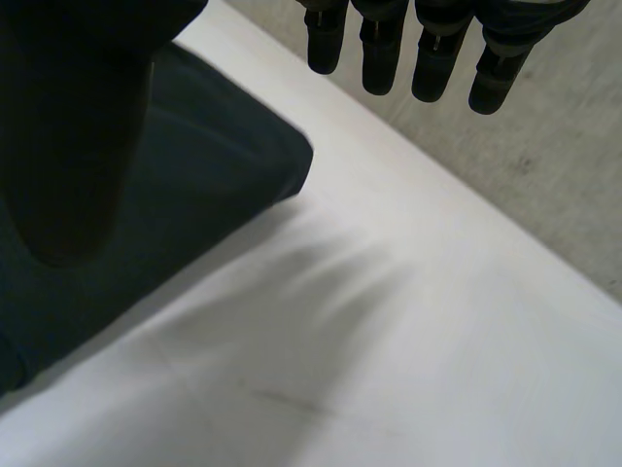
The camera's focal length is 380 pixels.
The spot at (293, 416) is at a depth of 174 mm.
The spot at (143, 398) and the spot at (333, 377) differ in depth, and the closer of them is the spot at (143, 398).
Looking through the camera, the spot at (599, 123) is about 485 mm away.
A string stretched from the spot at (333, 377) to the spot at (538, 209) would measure 484 mm.
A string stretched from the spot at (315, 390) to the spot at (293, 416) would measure 19 mm.
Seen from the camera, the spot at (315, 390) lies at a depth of 190 mm.
